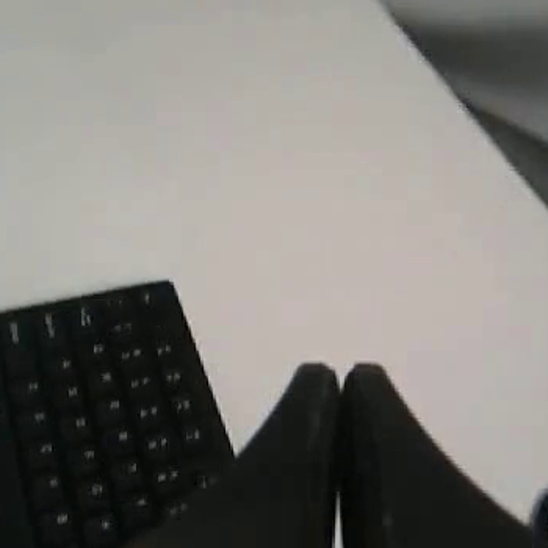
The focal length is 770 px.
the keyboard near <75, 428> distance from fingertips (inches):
13
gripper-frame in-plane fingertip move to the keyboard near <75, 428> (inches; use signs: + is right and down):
(-5, 6)
